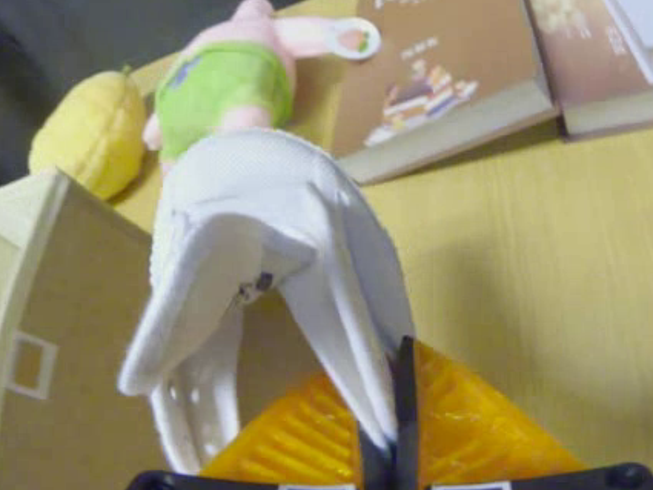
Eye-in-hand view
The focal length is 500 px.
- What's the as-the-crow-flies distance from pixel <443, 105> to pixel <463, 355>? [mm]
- 180 mm
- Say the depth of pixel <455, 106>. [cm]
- 29.5 cm
